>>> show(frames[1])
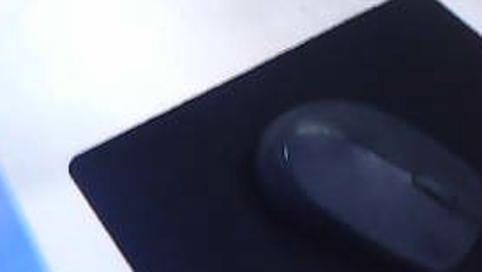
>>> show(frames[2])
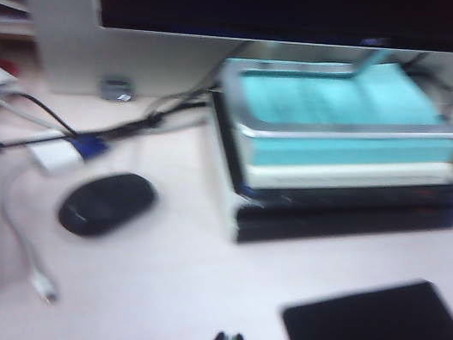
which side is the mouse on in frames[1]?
right
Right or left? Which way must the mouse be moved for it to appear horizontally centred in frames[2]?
right
